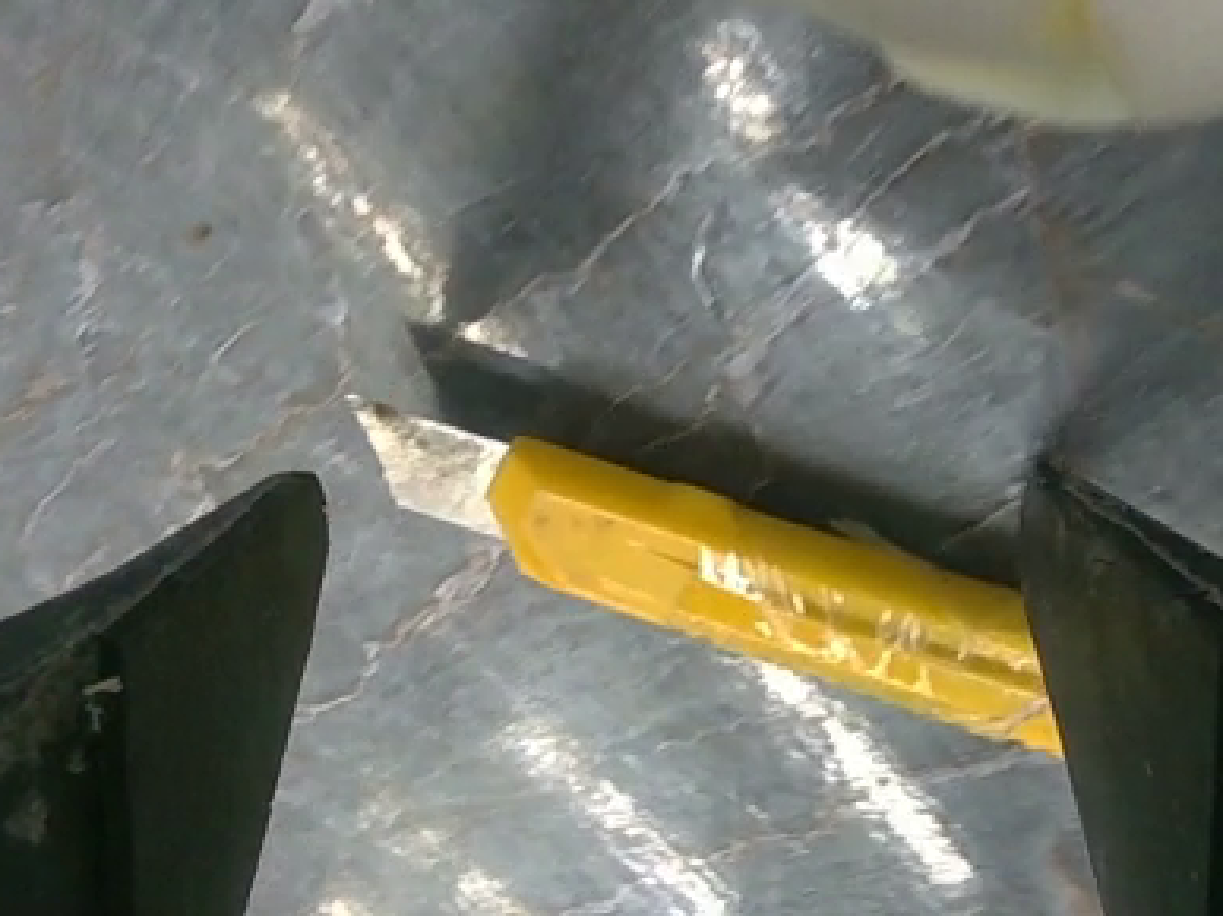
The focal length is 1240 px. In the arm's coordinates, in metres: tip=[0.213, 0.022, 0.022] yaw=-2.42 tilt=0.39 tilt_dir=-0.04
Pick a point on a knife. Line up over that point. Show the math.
Knife: pixel (756, 579)
Where the gripper would land: (696, 434)
Error right in the image ~ 0.011 m
Error up in the image ~ -0.011 m
Image right, in the arm's axes = (cos(yaw), sin(yaw)) = (cos(-2.42), sin(-2.42)) = (-0.751, -0.661)
Image up, in the arm's axes = (-sin(yaw), cos(yaw)) = (0.661, -0.751)
Move = error right * image right + error up * image up = 0.011 * (-0.751, -0.661) + (-0.011) * (0.661, -0.751) = (-0.016, 0.001) m
Goal = tip + move = (0.213, 0.022) + (-0.016, 0.001) = (0.197, 0.023) m
Length of the move = sqrt((-0.016)**2 + 0.001**2) = 0.016 m
Lined up to begin with (within 0.02 m)? 0.016 < 0.02, so yes
